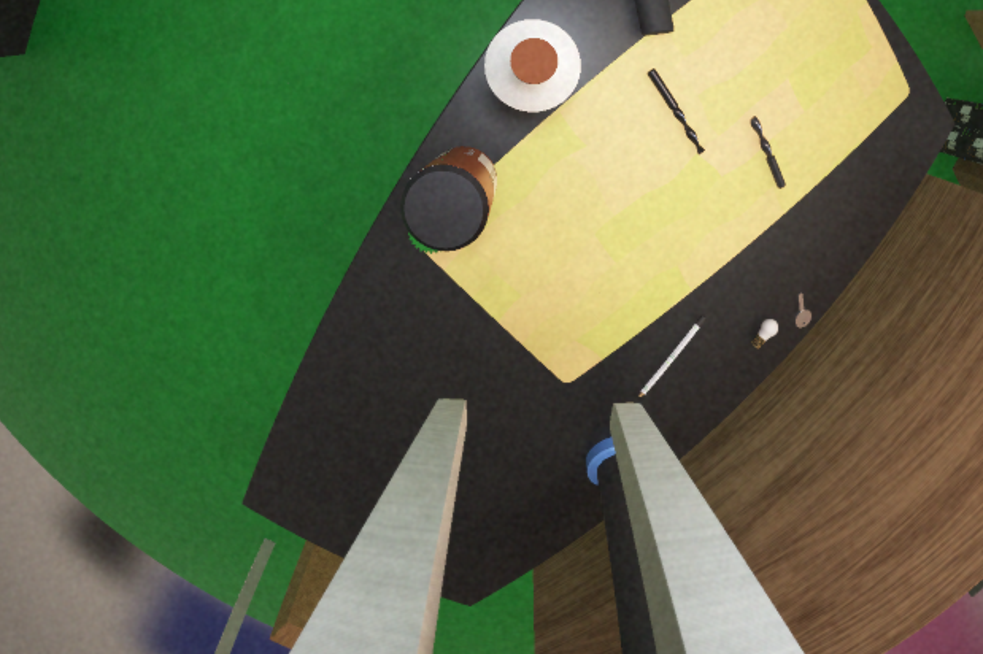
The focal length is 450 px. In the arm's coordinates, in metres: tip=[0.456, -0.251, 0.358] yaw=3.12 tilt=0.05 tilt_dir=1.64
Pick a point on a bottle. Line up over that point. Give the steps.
Bottle: at (532, 65)
Going straight down, the gripper lands at: (527, 170)
Offset right in the image ≈ -0.001 m
Offset up in the image ≈ 0.091 m
Image right, in the arm's axes = (cos(yaw), sin(yaw)) = (cos(3.12), sin(3.12)) = (-1.000, 0.022)
Image up, in the arm's axes = (-sin(yaw), cos(yaw)) = (-0.022, -1.000)
Move = offset right × image right + offset up × image up = -0.001 × (-1.000, 0.022) + 0.091 × (-0.022, -1.000) = (-0.001, -0.091) m
Goal = tip + move = (0.456, -0.251) + (-0.001, -0.091) = (0.455, -0.342) m
Distance to move = √((-0.001)² + (-0.091)²) = 0.091 m
Already lined up (within 0.02 m)? 0.091 ≥ 0.02, so no
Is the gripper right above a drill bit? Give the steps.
Drill bit: at (674, 107)
Going straight down, the gripper lands at: (527, 170)
Offset right in the image ≈ 0.138 m
Offset up in the image ≈ 0.072 m
Image right, in the arm's axes = (cos(yaw), sin(yaw)) = (cos(3.12), sin(3.12)) = (-1.000, 0.022)
Image up, in the arm's axes = (-sin(yaw), cos(yaw)) = (-0.022, -1.000)
Move = offset right × image right + offset up × image up = 0.138 × (-1.000, 0.022) + 0.072 × (-0.022, -1.000) = (-0.140, -0.069) m
Goal = tip + move = (0.456, -0.251) + (-0.140, -0.069) = (0.316, -0.320) m
Distance to move = √((-0.140)² + (-0.069)²) = 0.156 m
Lined up (within 0.02 m)? 0.156 ≥ 0.02, so no
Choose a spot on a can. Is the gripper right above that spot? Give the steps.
Can: at (450, 199)
Going straight down, the gripper lands at: (527, 170)
Offset right in the image ≈ -0.056 m
Offset up in the image ≈ -0.002 m
Image right, in the arm's axes = (cos(yaw), sin(yaw)) = (cos(3.12), sin(3.12)) = (-1.000, 0.022)
Image up, in the arm's axes = (-sin(yaw), cos(yaw)) = (-0.022, -1.000)
Move = offset right × image right + offset up × image up = -0.056 × (-1.000, 0.022) + (-0.002) × (-0.022, -1.000) = (0.056, 0.001) m
Goal = tip + move = (0.456, -0.251) + (0.056, 0.001) = (0.512, -0.250) m
Distance to move = √(0.056² + 0.001²) = 0.056 m
Lined up (within 0.02 m)? 0.056 ≥ 0.02, so no
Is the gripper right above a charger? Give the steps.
Charger: at (653, 7)
Going straight down, the gripper lands at: (527, 170)
Offset right in the image ≈ 0.107 m
Offset up in the image ≈ 0.163 m
Image right, in the arm's axes = (cos(yaw), sin(yaw)) = (cos(3.12), sin(3.12)) = (-1.000, 0.022)
Image up, in the arm's axes = (-sin(yaw), cos(yaw)) = (-0.022, -1.000)
Move = offset right × image right + offset up × image up = 0.107 × (-1.000, 0.022) + 0.163 × (-0.022, -1.000) = (-0.111, -0.161) m
Goal = tip + move = (0.456, -0.251) + (-0.111, -0.161) = (0.345, -0.412) m
Distance to move = √((-0.111)² + (-0.161)²) = 0.196 m
Lined up (within 0.02 m)? 0.196 ≥ 0.02, so no
